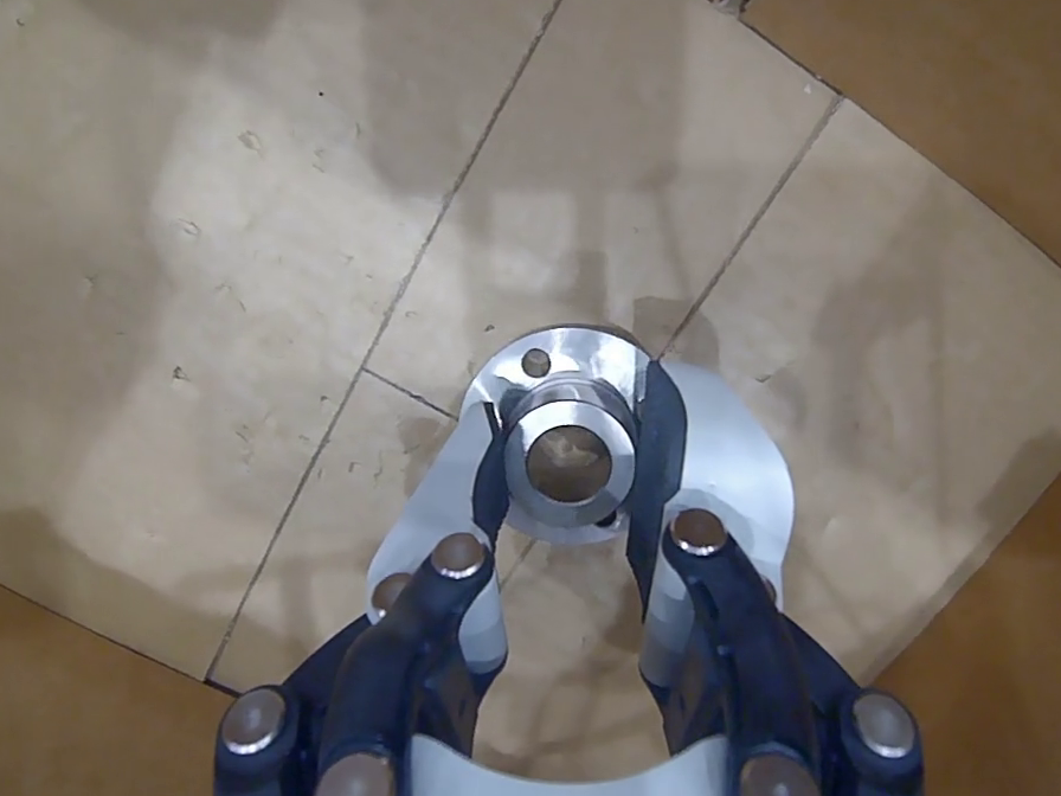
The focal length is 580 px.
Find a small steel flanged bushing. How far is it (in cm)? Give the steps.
Pixel: (564, 456)
Opposite edges: (534, 536), (566, 323)
Span in pixels = √((566 − 534)² + (536 − 323)²) = 215 px
Actual span ≈ 4.9 cm
Depth = focal length × actual span / span in pixels = 580 × 4.9 / 215 = 13.2 cm
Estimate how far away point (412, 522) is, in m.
0.10
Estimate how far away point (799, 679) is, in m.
0.07
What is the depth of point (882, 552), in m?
0.16
